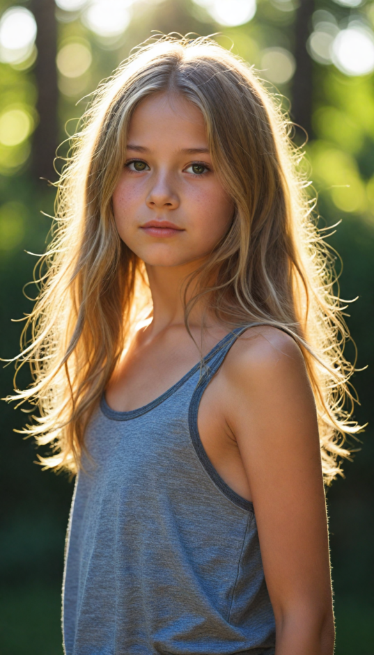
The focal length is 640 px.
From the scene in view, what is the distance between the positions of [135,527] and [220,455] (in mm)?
312

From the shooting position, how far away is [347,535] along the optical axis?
4.65 meters

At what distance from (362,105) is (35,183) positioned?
548 centimetres

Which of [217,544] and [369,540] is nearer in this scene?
[217,544]

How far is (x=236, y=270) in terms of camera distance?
1.90 metres

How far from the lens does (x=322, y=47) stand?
13828 mm

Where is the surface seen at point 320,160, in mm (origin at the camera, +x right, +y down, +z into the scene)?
(1113, -1387, 5293)

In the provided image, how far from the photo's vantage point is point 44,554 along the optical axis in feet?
15.6

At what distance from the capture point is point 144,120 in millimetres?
1825

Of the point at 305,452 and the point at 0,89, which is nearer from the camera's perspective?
the point at 305,452

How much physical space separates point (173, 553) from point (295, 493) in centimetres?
37

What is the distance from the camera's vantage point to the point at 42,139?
22.2ft

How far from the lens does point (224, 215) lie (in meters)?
1.82

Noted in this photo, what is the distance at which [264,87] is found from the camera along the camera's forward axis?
2.14 m

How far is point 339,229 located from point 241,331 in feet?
9.99

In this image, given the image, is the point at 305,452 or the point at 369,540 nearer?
the point at 305,452

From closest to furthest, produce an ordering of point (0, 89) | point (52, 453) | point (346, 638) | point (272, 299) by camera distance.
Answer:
point (272, 299)
point (346, 638)
point (52, 453)
point (0, 89)

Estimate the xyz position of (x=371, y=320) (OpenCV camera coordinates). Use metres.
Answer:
(1.28, -0.05, 4.41)

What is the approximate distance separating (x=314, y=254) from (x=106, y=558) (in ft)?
4.04

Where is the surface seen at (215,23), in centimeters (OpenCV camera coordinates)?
(79, -853, 1788)

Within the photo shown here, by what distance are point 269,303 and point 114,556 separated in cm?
82

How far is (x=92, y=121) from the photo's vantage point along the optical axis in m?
2.17

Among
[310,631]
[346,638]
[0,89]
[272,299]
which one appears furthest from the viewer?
[0,89]
